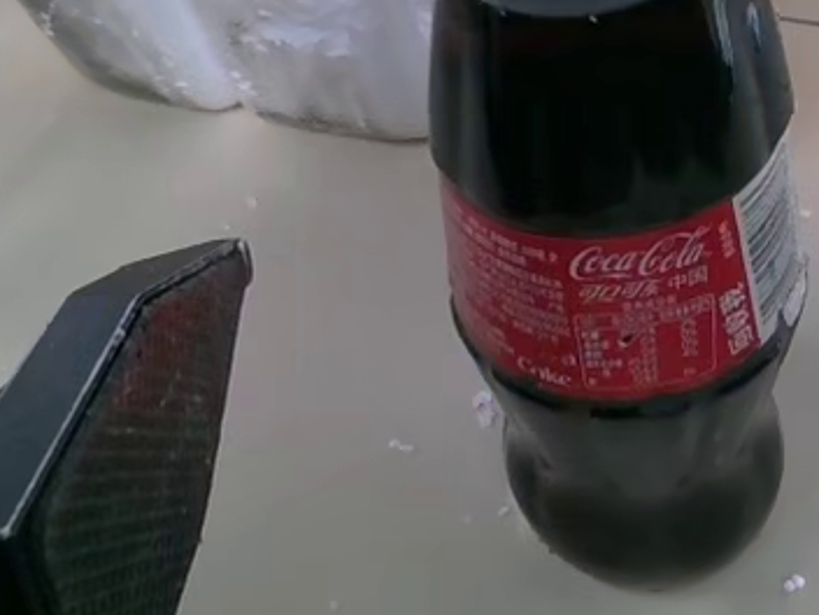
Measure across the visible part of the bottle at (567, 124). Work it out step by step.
Real span ≈ 4.9 cm
Opposite edges: (432, 134), (794, 108)
Apparent span = sqrt((794 - 432)^2 + (134 - 108)^2) = 363 px
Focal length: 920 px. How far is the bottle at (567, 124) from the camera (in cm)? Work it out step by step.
Depth = focal length * real span / apparent span = 920 * 4.9 / 363 = 12.4 cm
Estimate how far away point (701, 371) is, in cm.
13.2
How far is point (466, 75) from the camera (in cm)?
11.8
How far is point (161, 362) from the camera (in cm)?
7.6
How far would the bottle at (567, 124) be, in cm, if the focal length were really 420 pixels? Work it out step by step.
Depth = focal length * real span / apparent span = 420 * 4.9 / 363 = 5.7 cm
